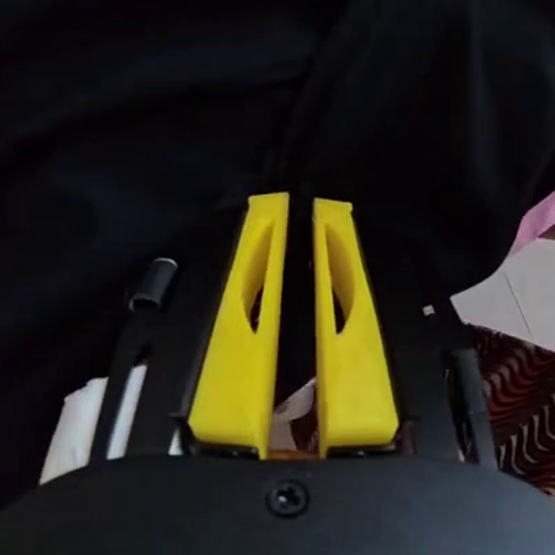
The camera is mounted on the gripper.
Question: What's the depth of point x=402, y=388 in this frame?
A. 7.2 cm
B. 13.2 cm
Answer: A

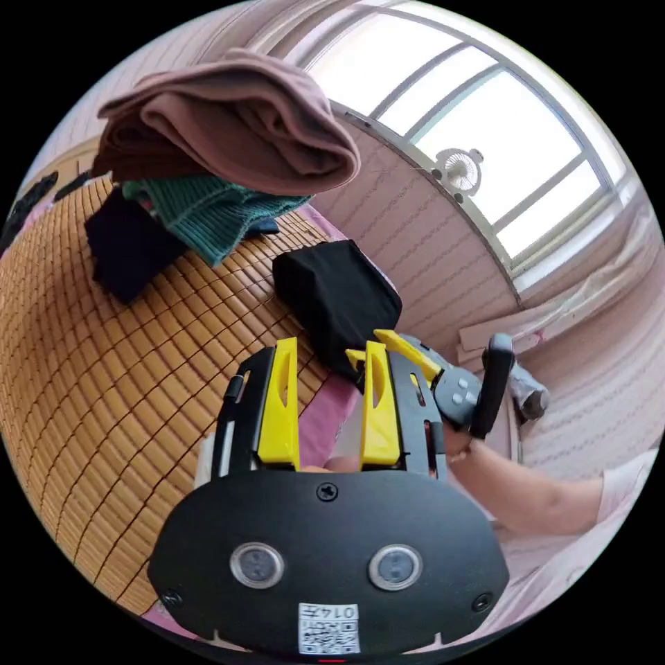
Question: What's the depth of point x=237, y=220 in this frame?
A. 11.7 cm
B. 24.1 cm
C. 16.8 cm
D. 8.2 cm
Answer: B

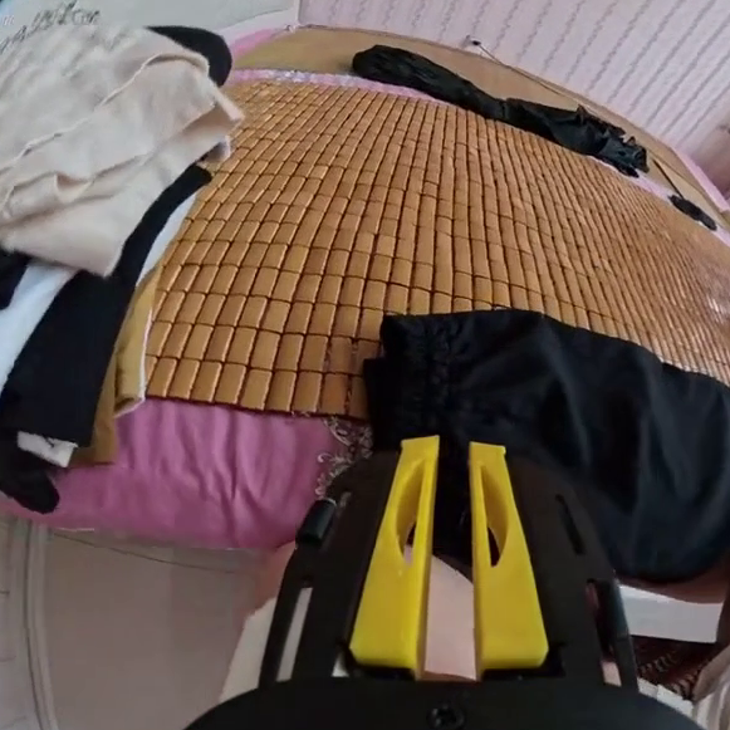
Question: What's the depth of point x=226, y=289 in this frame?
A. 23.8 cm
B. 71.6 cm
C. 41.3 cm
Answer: C

